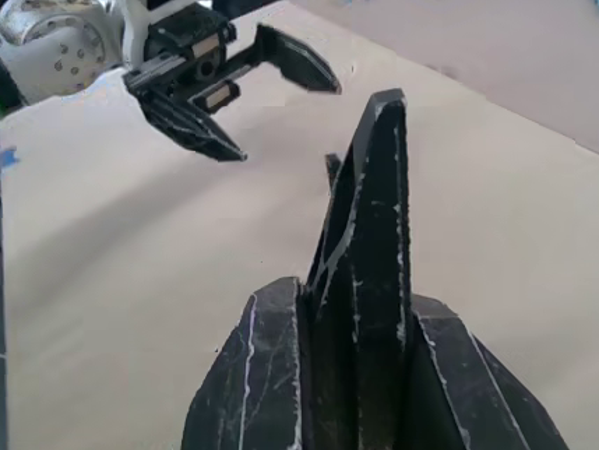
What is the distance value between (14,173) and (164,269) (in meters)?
0.273

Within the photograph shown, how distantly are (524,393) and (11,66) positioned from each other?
362mm

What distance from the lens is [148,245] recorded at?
15.71 inches

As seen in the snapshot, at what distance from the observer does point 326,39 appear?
60.7 cm

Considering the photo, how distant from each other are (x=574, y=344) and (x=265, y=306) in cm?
22.4

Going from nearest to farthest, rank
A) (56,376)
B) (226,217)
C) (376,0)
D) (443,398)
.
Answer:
(443,398), (56,376), (226,217), (376,0)

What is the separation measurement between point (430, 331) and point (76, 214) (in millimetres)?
438

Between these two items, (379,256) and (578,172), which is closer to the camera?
(379,256)

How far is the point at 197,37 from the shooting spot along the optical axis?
337 millimetres

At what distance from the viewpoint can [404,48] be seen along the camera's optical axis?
0.541 meters

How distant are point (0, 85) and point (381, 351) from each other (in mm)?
350

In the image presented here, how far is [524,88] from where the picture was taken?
43.1 cm

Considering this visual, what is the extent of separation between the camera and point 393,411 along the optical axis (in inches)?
2.86

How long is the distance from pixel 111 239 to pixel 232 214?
0.098m

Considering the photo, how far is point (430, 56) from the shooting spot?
0.513m

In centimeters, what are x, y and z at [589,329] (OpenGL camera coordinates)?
(13.9, -5.0, -25.6)

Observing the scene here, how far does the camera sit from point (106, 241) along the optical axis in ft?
1.373

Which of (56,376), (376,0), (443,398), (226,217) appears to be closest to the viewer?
(443,398)

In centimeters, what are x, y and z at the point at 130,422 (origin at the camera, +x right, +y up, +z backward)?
(-8.8, -10.4, -28.6)

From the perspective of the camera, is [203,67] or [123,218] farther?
[123,218]

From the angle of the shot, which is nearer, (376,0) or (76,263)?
(76,263)

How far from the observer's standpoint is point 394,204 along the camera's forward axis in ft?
0.238

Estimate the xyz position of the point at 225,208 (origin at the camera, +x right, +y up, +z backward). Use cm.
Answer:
(-5.4, 1.2, -40.5)
